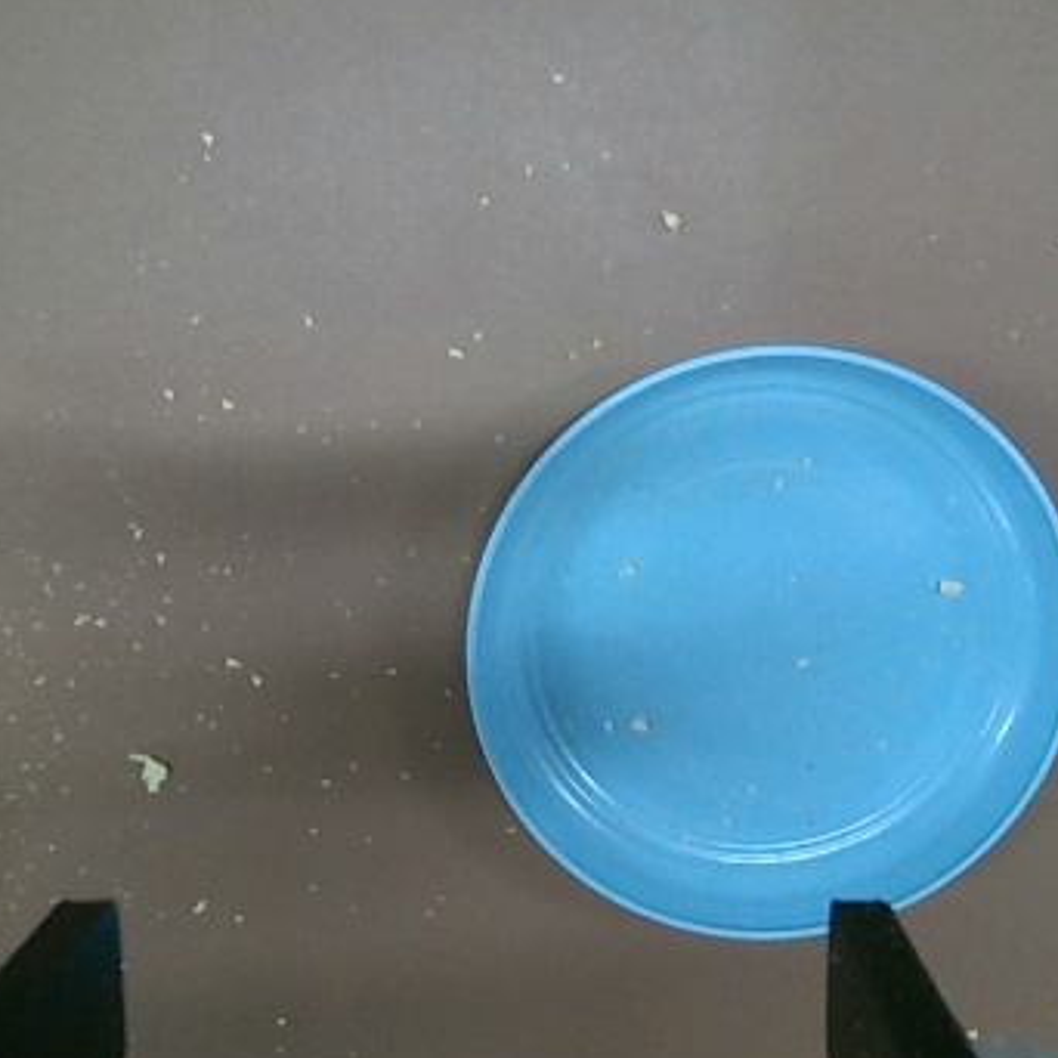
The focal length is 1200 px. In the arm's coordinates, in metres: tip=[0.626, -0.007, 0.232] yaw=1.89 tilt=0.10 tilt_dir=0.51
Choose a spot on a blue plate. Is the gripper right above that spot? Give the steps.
Blue plate: at (771, 638)
Where the gripper would land: (508, 543)
Error right in the picture ~ 0.087 m
Error up in the picture ~ -0.039 m
Picture right, in the arm's axes = (cos(yaw), sin(yaw)) = (cos(1.89), sin(1.89)) = (-0.314, 0.949)
Picture up, in the arm's axes = (-sin(yaw), cos(yaw)) = (-0.949, -0.314)
Move = error right * picture right + error up * picture up = 0.087 * (-0.314, 0.949) + (-0.039) * (-0.949, -0.314) = (0.010, 0.095) m
New position = tip + move = (0.626, -0.007) + (0.010, 0.095) = (0.636, 0.088) m
Distance to move = sqrt(0.010**2 + 0.095**2) = 0.096 m
Lined up (within 0.02 m)? 0.096 >= 0.02, so no
